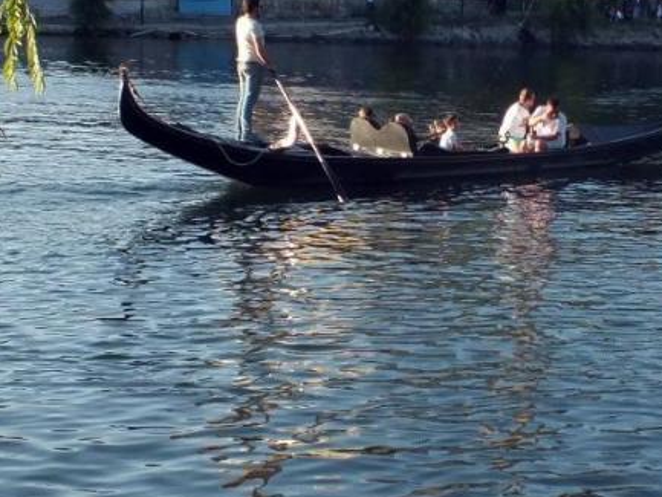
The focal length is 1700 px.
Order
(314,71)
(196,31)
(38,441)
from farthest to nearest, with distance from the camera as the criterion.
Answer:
(196,31) > (314,71) > (38,441)

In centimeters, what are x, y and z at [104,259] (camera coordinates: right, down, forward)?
(-248, 11, 1896)

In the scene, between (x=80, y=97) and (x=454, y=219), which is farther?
(x=80, y=97)

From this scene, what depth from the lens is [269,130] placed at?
35245mm

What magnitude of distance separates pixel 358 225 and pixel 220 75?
27.9 m

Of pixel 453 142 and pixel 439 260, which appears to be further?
pixel 453 142

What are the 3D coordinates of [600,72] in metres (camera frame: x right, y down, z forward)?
(8.88, -5.81, 55.43)

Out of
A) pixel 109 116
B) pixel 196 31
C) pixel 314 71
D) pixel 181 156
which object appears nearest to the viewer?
pixel 181 156

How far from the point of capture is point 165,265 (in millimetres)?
18803

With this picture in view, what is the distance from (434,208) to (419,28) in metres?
45.1

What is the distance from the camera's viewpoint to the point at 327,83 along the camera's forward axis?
48230 millimetres

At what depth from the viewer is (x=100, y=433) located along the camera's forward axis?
11950 millimetres

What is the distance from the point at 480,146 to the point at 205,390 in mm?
19045

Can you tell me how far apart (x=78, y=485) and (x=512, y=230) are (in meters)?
11.6

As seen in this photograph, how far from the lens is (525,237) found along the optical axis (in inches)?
827

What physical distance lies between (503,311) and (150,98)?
81.0ft

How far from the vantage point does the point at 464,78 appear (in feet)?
167

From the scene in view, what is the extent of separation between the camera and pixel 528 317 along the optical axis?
16.2m

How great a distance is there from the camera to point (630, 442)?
1191 cm

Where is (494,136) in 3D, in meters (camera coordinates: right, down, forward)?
(3.26, -2.22, 33.58)

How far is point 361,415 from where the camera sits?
1261 cm

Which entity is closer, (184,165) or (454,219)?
(454,219)

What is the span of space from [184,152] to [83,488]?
13.6m
